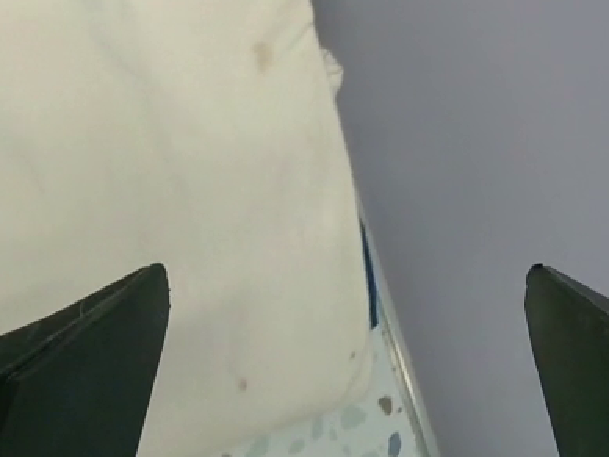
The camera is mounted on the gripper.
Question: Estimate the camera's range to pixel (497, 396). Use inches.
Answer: 16.2

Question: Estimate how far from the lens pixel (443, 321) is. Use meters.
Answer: 0.427

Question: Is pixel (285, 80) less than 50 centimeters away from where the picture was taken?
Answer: Yep.

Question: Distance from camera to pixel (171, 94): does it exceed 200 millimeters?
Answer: Yep.

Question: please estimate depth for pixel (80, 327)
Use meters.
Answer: 0.106

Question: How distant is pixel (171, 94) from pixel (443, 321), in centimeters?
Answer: 24.3

